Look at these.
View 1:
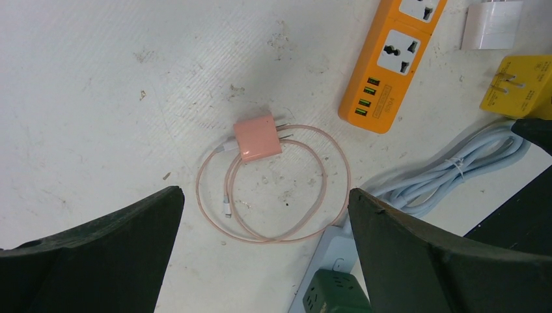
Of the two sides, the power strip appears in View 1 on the right.
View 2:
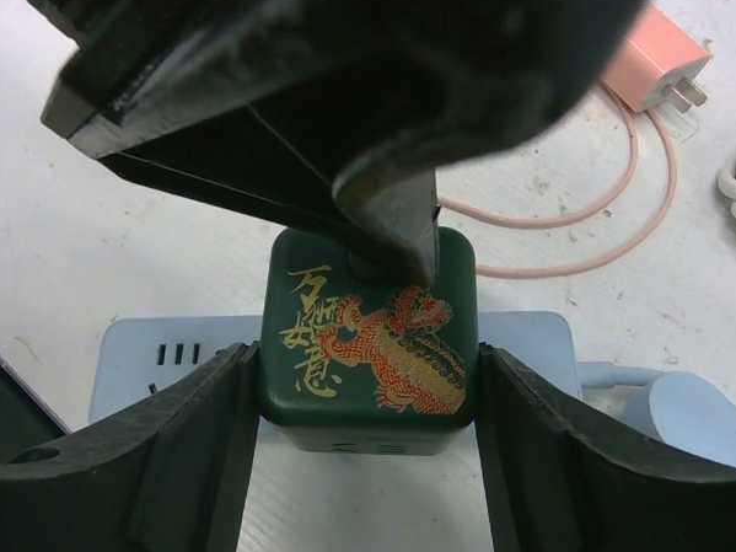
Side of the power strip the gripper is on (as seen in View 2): right
